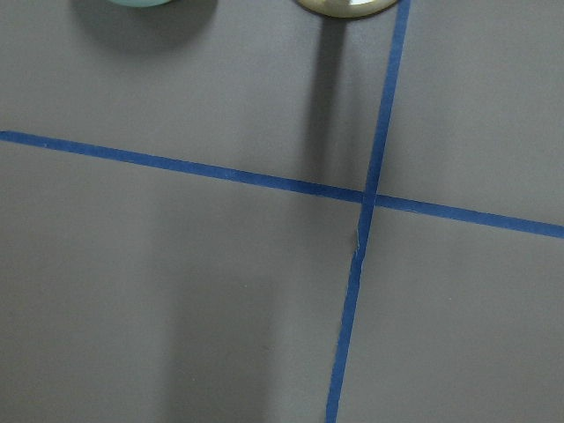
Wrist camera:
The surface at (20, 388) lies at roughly fourteen inches from the camera.
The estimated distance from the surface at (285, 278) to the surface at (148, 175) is six inches.
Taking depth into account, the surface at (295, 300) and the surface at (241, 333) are two inches apart.
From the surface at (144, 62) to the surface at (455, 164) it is eleven inches.
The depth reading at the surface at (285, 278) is thirteen inches.
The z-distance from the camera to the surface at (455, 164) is thirteen inches.
